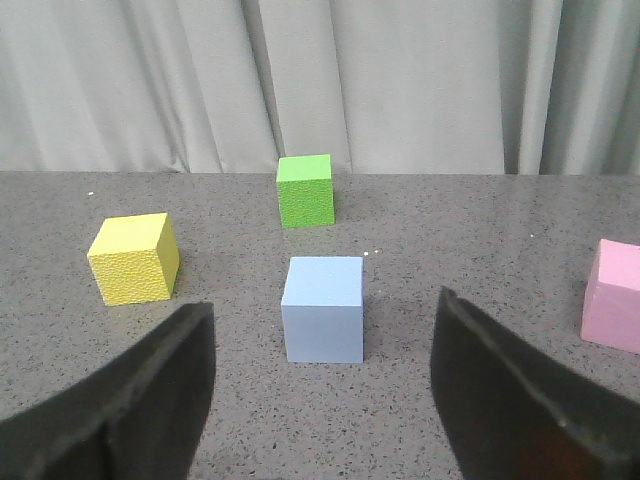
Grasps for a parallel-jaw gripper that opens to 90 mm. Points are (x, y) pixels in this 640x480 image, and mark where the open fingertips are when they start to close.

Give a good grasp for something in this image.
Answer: [[277, 308], [376, 309]]

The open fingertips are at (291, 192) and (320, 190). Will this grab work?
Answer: No

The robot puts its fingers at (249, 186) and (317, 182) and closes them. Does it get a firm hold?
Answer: No

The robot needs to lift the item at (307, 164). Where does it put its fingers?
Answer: [[271, 193], [341, 188]]

